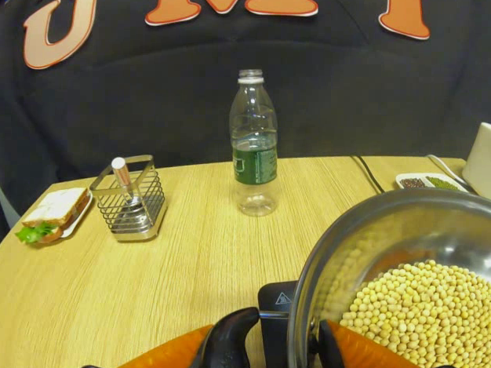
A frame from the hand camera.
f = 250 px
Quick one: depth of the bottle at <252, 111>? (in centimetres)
~29 centimetres.

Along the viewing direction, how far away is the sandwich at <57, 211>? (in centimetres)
~33 centimetres.

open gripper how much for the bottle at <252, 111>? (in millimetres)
~59 millimetres.

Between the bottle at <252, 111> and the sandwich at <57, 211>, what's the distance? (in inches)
~15 inches.

